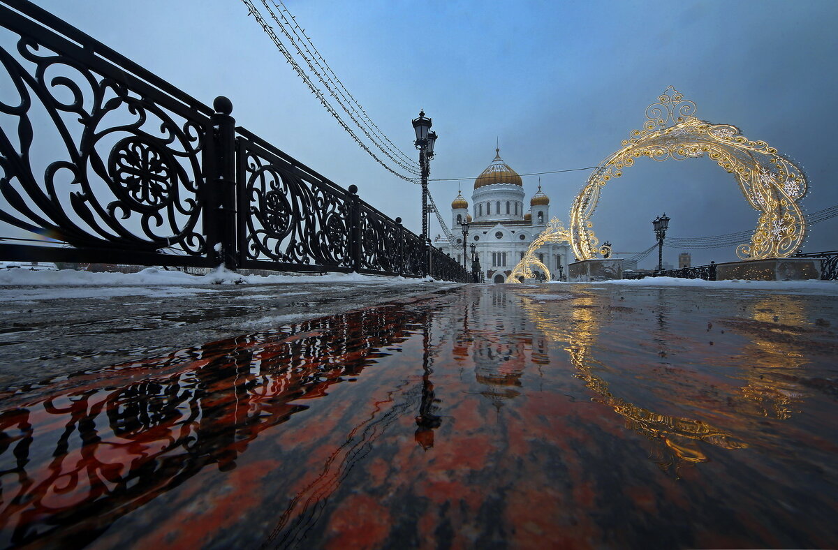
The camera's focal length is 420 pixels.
Seen from the camera, pixel 146,195 lies at a depth of 2.99 m.
The distance from the camera to the railing post at pixel 222,188 exceeds that to pixel 68,54 by 0.93 m.
distance from the railing post at pixel 222,188 to pixel 104,248 is roughly 1.10 m
Pixel 146,195 lies at a distance from pixel 68,54 of about 0.93 m.
Measured from the camera, pixel 141,95 is 3.02 m away.
The distance from the camera to pixel 104,248 is 2.67 m.
